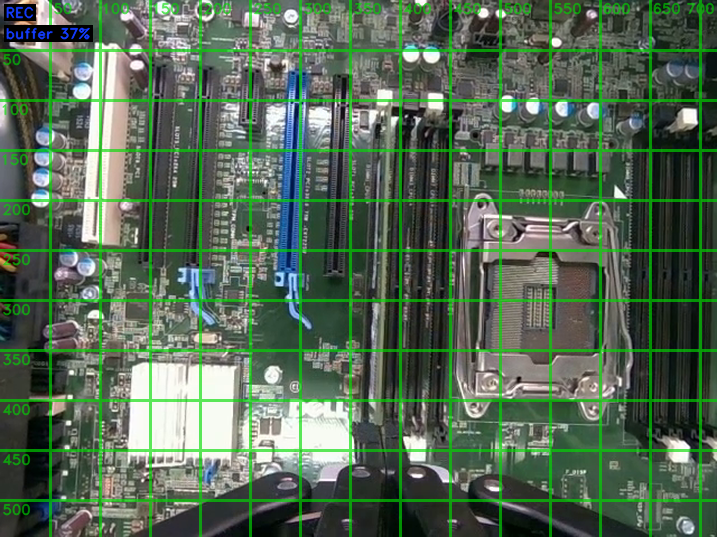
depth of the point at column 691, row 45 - 215 mm
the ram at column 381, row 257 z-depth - 194 mm
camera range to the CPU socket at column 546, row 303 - 204 mm
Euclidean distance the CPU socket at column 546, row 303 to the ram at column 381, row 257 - 81 mm
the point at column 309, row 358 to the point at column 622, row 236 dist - 159 mm
